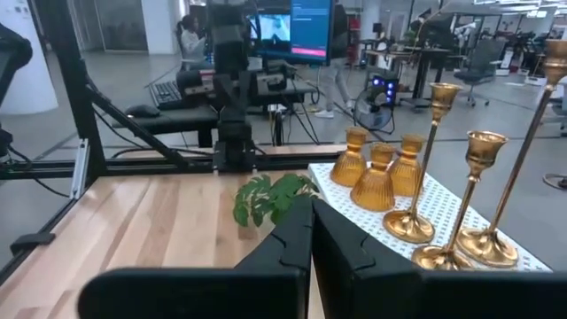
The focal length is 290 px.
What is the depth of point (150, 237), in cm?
55.3
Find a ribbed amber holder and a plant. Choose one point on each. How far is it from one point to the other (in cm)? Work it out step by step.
Ribbed amber holder: pixel (373, 190), depth ≈ 43.1 cm
Plant: pixel (264, 198), depth ≈ 52.8 cm
Offset in the image plane ≈ 17.1 cm
Depth offset = 52.8 - 43.1 = 9.7 cm
Distance = sqrt(offset in the image plane^2 + depth offset^2) = sqrt(17.1^2 + 9.7^2) = 19.7 cm
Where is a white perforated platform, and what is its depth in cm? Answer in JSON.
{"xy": [439, 203], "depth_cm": 45.3}
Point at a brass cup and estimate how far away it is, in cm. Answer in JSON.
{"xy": [434, 257], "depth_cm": 32.8}
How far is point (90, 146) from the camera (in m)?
0.72
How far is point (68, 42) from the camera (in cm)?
62.1
